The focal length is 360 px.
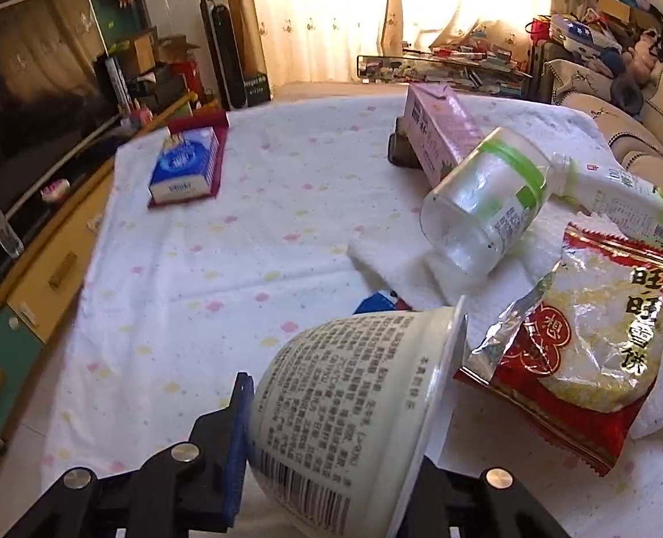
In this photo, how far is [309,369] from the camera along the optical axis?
87mm

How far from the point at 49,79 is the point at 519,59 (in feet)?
9.776

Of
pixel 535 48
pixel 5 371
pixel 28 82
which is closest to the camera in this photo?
pixel 5 371

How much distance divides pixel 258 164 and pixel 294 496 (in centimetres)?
28.9

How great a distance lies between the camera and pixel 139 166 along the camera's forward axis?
328 millimetres

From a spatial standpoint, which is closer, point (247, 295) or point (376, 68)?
point (247, 295)

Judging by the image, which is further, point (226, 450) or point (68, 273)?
point (68, 273)

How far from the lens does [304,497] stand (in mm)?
69

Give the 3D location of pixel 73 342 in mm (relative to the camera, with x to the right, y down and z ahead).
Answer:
(-164, 45, 180)

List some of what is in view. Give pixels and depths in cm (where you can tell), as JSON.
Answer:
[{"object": "pink carton", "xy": [441, 128], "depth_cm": 23.4}, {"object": "table", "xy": [228, 243], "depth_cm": 23.7}, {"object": "red snack bag", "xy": [586, 347]}, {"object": "white drink bottle", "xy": [626, 197]}, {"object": "green lid", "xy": [488, 208], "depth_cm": 14.6}, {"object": "white plastic tub", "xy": [343, 416], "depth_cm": 7.1}]

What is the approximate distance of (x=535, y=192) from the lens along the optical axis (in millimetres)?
152

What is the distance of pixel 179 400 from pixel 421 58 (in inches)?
104.00

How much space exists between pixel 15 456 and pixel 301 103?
4.196 ft

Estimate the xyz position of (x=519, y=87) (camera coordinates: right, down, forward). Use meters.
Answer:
(1.365, -1.291, 2.020)

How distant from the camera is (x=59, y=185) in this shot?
39.56 inches

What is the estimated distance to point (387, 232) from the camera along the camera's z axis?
23.9cm

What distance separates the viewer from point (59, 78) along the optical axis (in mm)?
1070

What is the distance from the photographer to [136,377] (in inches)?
6.46
